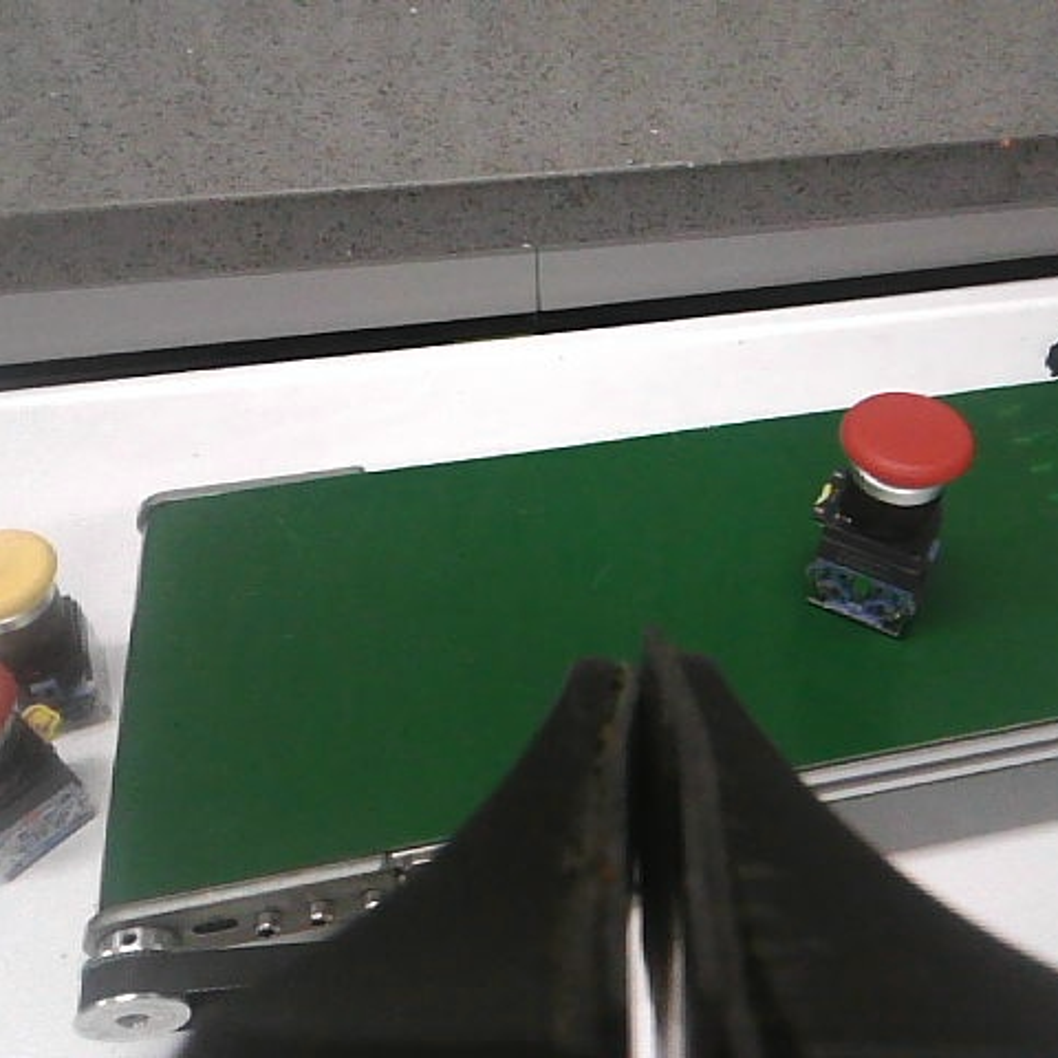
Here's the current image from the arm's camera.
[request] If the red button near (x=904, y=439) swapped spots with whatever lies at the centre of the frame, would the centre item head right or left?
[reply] Right
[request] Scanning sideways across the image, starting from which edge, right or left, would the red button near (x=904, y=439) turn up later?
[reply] Left
